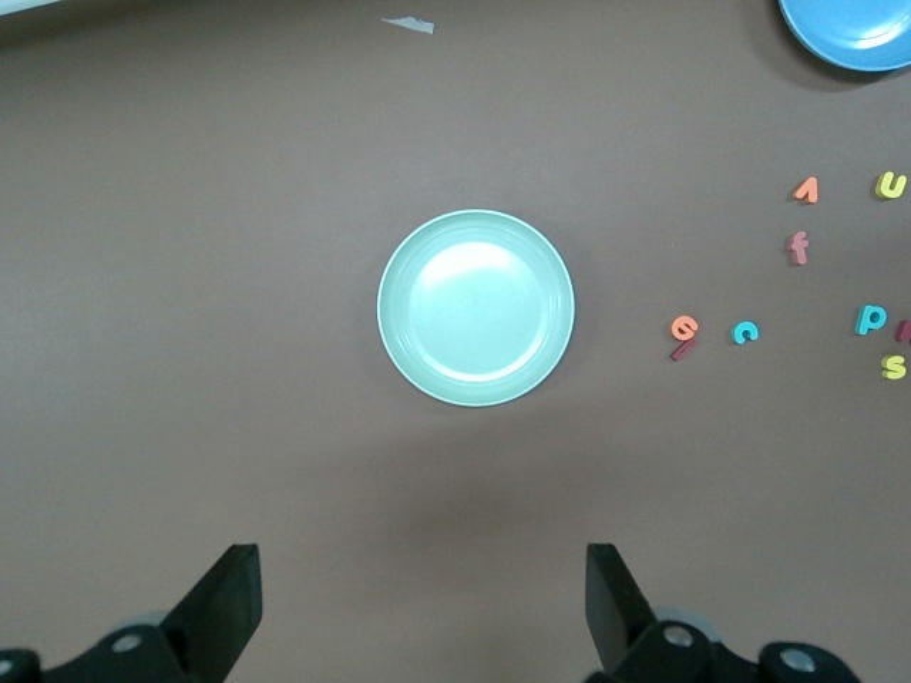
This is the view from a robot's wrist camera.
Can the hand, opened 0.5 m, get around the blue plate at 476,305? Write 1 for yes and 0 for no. 1
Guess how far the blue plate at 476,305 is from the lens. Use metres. 0.575
